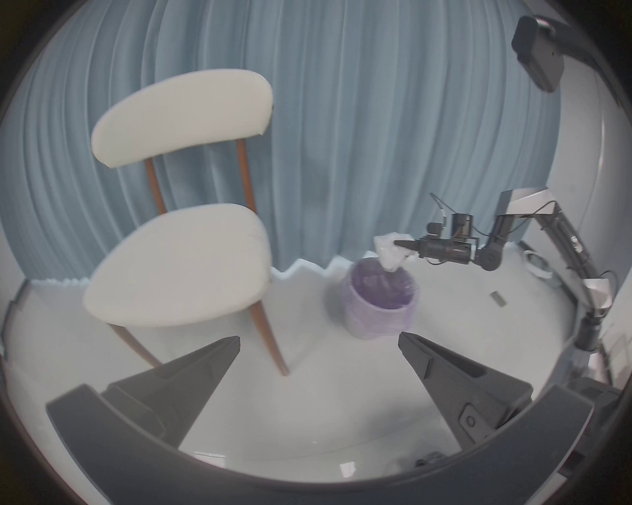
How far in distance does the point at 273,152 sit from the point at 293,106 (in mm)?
171

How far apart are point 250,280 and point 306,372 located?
45.2 centimetres

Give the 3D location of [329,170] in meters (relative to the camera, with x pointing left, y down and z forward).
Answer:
(-0.047, -0.290, 0.561)

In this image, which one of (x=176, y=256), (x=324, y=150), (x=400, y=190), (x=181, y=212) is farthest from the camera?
(x=400, y=190)

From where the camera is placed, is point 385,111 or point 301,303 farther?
point 301,303

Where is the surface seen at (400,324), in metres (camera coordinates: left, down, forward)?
(-0.250, 0.213, 0.451)

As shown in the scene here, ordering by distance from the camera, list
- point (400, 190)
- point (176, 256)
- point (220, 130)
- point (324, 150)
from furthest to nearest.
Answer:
point (400, 190)
point (324, 150)
point (220, 130)
point (176, 256)

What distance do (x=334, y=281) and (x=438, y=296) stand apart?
55.3 cm

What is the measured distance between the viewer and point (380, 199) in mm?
735

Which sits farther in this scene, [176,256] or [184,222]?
[184,222]

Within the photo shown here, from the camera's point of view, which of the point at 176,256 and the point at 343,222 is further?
the point at 343,222

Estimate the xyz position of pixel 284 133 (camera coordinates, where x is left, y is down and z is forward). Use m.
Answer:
(0.102, -0.383, 0.477)

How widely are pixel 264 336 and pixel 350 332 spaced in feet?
1.29

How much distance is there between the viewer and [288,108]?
1.411ft

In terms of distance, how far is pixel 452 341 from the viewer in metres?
0.56

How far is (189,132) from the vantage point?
0.31 meters

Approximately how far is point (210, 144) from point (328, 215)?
479mm

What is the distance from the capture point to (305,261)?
2.994 ft

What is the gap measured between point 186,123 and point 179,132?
3.3cm

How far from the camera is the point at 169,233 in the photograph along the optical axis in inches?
12.11

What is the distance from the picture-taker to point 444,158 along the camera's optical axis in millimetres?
622

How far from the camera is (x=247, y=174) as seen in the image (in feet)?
1.52

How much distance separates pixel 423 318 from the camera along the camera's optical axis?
65.8 cm
